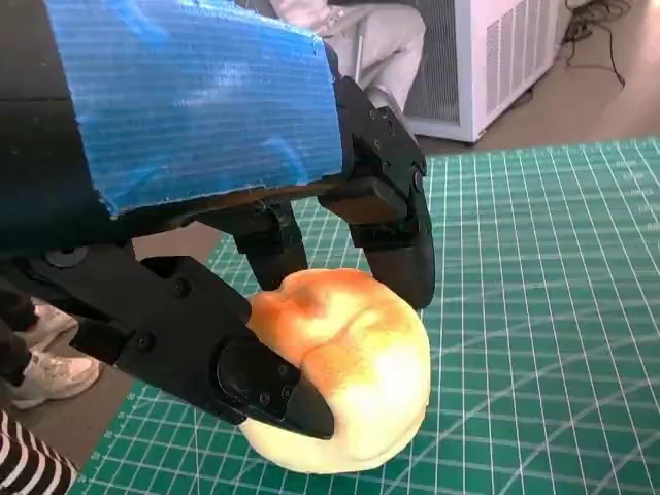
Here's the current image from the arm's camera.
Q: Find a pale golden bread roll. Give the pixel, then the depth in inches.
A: (345, 376), 4.5 inches
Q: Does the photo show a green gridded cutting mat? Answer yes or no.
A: Yes
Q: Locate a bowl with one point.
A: Not found
